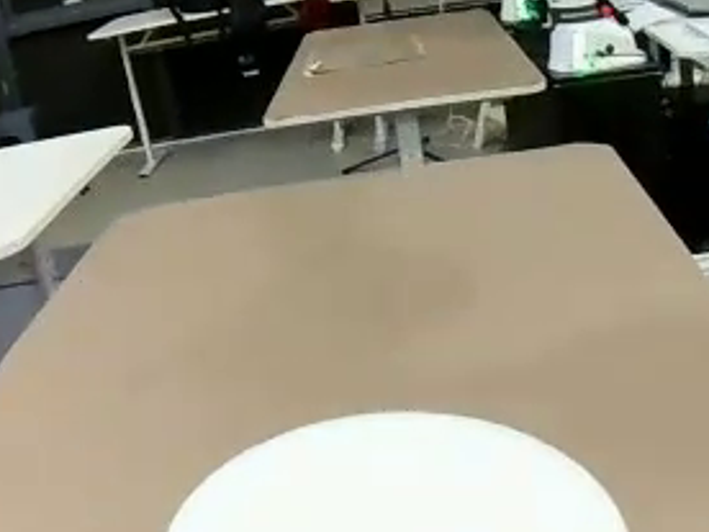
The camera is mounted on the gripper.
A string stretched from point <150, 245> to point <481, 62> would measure 1.3 meters.
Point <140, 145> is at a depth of 4.8 meters.
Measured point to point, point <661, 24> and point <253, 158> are 2.6 meters apart.
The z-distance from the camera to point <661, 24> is 2.1 meters.
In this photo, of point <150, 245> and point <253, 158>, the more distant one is point <253, 158>.
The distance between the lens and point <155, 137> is 4.9 meters.
